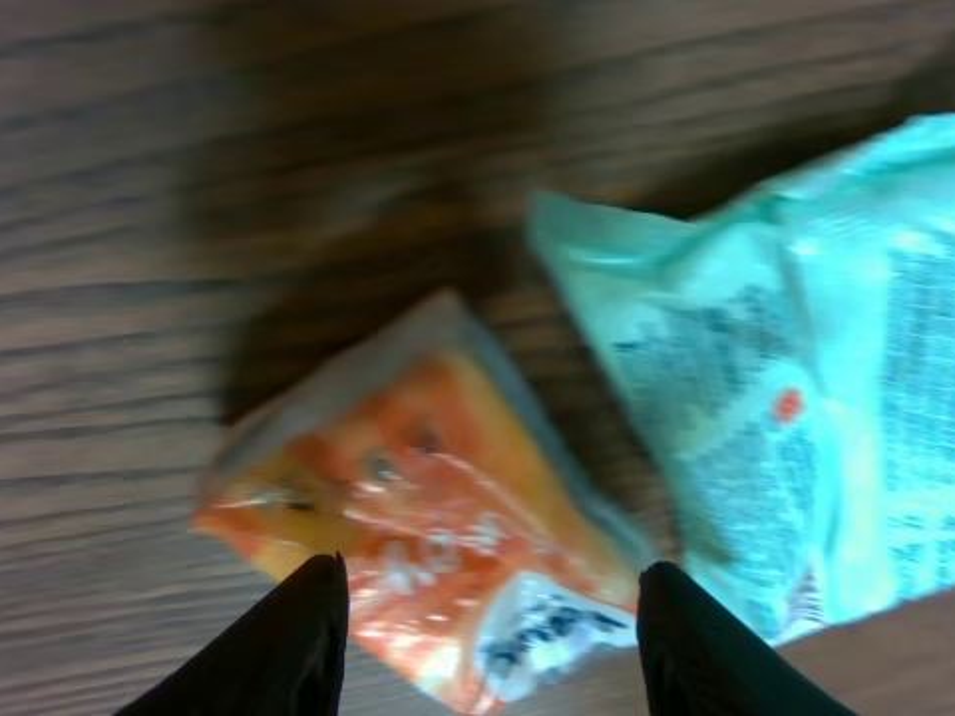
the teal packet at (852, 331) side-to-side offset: 5 cm to the right
